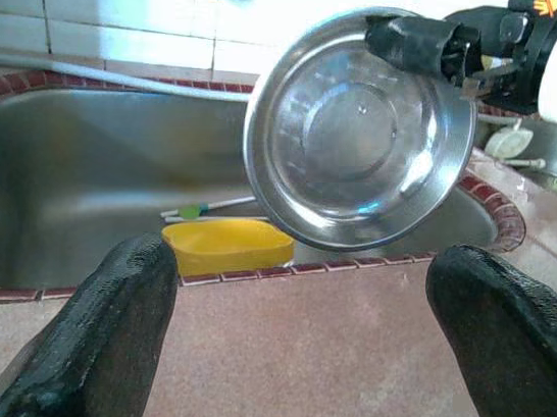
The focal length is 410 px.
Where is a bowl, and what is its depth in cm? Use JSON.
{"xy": [358, 144], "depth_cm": 32.0}
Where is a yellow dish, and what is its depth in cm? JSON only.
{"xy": [222, 246], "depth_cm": 38.8}
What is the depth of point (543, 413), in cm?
6.4
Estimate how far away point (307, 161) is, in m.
0.317
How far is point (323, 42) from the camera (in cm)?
27.2
